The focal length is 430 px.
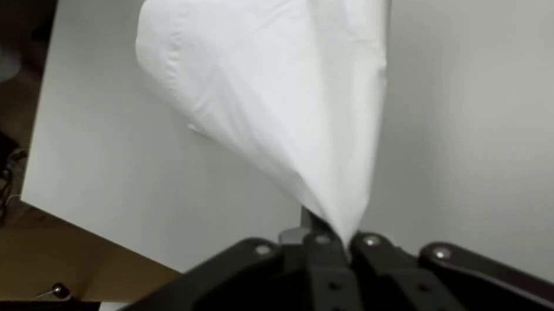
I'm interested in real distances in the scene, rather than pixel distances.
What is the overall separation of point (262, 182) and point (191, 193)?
107 millimetres

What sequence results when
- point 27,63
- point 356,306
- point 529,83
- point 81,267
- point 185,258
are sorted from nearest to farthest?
point 356,306 → point 529,83 → point 185,258 → point 81,267 → point 27,63

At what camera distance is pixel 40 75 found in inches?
51.97

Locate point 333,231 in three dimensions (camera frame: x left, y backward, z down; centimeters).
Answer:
(-1.8, -13.7, 2.4)

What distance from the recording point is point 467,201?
0.591 m

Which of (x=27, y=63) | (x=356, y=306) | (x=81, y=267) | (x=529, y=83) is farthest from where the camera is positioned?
(x=27, y=63)

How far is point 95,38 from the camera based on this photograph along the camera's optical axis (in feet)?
1.685

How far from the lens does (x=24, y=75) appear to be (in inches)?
52.13

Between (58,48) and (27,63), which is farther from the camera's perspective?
(27,63)

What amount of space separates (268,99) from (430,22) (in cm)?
39.6

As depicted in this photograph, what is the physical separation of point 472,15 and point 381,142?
16.9 cm

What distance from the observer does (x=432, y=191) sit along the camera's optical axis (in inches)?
23.08

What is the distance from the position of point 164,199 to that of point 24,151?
42.51 inches

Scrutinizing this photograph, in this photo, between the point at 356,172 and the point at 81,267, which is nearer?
the point at 356,172

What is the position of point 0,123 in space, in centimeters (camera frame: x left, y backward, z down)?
(93.5, -139.8, -10.9)

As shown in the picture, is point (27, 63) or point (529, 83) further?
point (27, 63)

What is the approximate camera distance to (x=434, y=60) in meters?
0.504

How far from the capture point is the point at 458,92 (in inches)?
20.48

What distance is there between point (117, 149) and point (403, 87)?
38.3 cm

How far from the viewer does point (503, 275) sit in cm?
11.3

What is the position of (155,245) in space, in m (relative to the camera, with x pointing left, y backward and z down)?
(0.194, -0.666, 0.143)

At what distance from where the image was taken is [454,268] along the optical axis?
0.116 meters

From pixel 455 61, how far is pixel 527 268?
1.112ft
